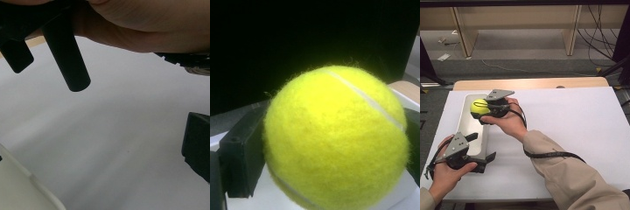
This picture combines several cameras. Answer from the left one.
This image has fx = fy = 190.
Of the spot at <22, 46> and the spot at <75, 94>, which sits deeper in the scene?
the spot at <75, 94>
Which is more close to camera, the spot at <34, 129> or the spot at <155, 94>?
the spot at <34, 129>
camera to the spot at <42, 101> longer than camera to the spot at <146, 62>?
no
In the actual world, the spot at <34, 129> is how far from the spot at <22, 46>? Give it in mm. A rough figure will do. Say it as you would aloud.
one hundred sixty-four millimetres
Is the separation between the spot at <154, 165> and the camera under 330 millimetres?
yes
